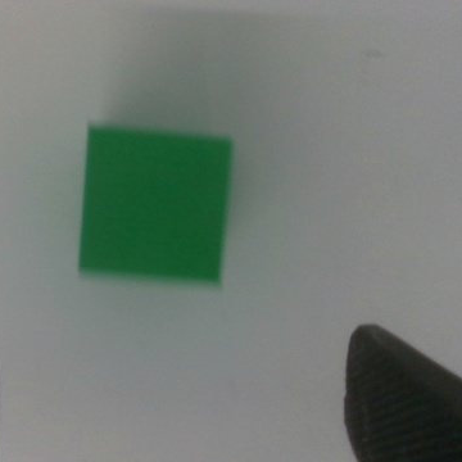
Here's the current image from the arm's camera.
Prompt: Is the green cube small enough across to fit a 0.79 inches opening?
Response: No

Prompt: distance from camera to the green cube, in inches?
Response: Depth: 7.6 inches.

